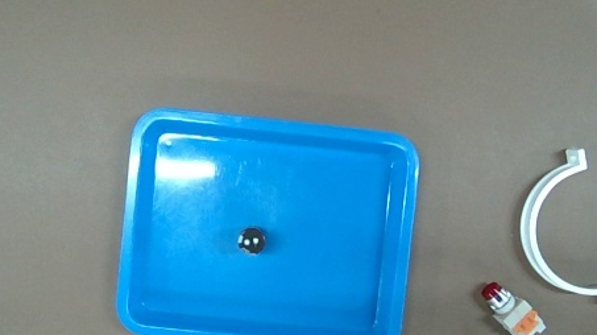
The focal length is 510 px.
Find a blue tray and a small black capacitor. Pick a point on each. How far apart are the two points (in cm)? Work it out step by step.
Blue tray: pixel (158, 300), depth ≈ 61.9 cm
Small black capacitor: pixel (252, 242), depth ≈ 56.9 cm
Offset in the image plane ≈ 13.7 cm
Depth offset = 61.9 − 56.9 = 5.0 cm
Total distance = √(offset in the image plane² + depth offset²) = √(13.7² + 5.0²) = 14.6 cm
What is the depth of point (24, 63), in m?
0.607
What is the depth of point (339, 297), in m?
0.627
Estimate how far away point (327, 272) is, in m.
0.625
